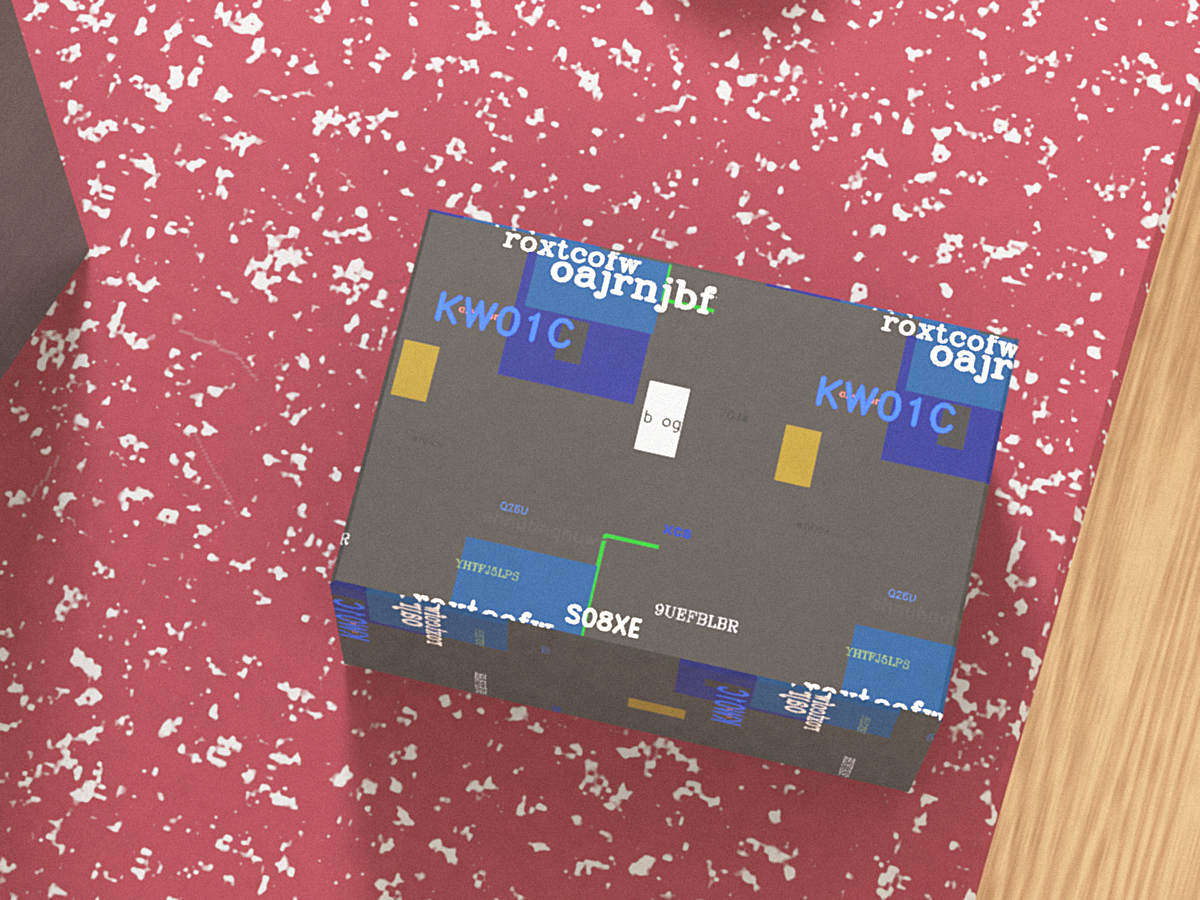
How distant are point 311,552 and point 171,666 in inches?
1.28

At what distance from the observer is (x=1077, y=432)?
25.54 inches

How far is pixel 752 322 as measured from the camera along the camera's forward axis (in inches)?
23.56

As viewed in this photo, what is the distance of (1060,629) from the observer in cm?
144.9

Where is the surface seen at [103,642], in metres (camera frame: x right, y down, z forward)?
(-0.089, 0.035, 0.632)

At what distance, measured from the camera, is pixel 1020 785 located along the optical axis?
1.428 metres

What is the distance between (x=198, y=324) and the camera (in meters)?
0.652

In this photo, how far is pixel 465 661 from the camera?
61.0 cm

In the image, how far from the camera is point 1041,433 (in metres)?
0.649

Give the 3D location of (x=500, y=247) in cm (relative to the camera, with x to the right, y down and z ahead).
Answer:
(-1.7, -3.5, 60.2)

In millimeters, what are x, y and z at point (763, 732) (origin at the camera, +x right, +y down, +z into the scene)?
(28, 49, 610)

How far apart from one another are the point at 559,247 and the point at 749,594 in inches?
2.72

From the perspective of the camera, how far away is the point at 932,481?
1.936 feet

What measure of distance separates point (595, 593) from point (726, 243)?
0.333ft

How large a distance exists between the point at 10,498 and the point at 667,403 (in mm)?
128

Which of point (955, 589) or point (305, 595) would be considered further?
point (305, 595)

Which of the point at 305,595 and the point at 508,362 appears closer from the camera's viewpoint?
the point at 508,362

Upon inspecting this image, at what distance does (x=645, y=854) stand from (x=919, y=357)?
0.102 metres

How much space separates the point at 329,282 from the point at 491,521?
87 millimetres

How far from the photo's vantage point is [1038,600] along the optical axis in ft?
2.095
